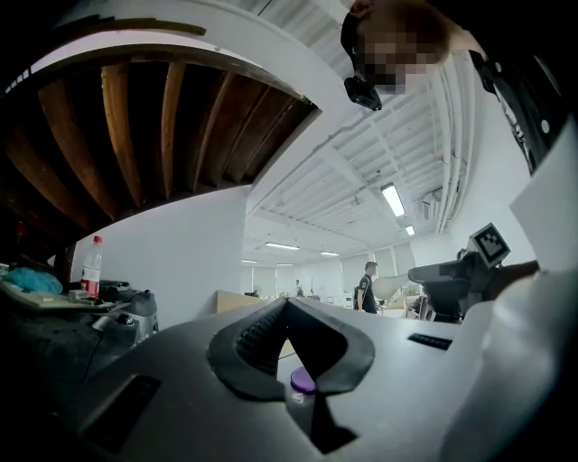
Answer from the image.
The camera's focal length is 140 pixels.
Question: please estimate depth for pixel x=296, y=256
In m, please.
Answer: 5.433

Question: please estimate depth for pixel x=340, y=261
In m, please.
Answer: 5.280

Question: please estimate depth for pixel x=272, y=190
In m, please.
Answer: 1.771

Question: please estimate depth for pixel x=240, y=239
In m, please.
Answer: 1.609

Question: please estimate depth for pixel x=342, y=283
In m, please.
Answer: 5.095

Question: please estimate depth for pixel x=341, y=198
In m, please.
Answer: 2.378

